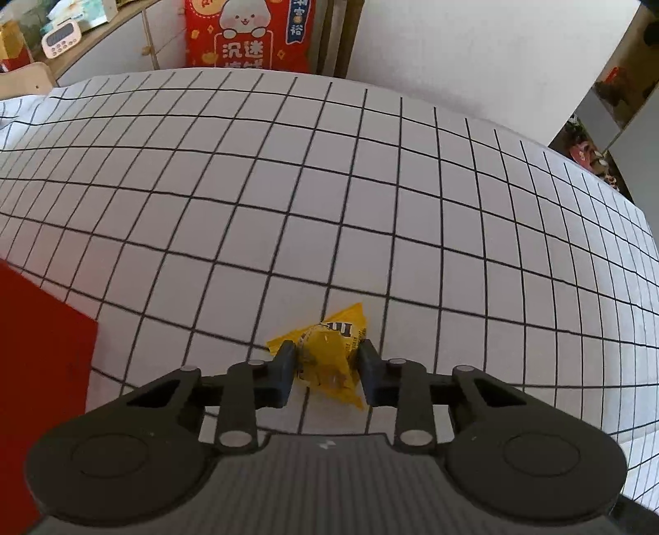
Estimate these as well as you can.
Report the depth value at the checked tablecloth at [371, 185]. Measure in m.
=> I'd estimate 0.230 metres.
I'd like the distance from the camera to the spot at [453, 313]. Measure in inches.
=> The depth is 7.7 inches.
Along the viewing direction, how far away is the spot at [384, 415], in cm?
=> Looks like 16.5 centimetres.
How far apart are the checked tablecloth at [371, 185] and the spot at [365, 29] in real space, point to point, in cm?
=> Just about 77.6 centimetres.
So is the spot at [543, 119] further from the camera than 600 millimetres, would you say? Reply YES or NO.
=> YES
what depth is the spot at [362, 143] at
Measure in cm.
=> Close to 24.8 centimetres.
